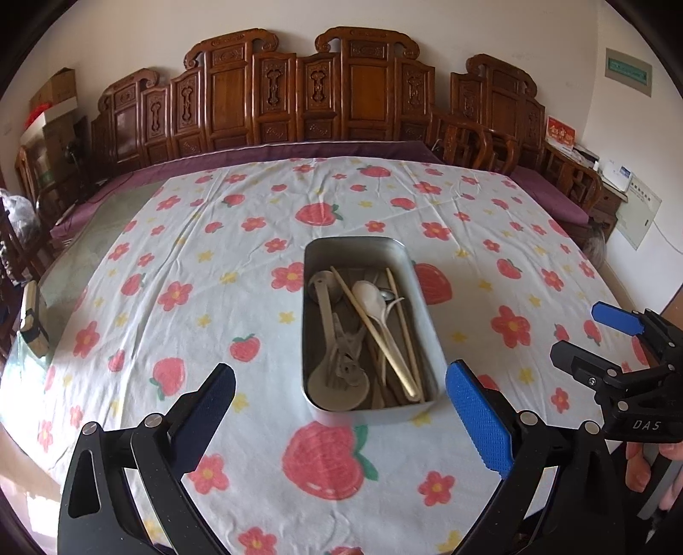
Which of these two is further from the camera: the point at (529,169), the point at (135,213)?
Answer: The point at (529,169)
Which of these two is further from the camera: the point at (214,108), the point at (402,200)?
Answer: The point at (214,108)
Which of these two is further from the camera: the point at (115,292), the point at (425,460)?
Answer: The point at (115,292)
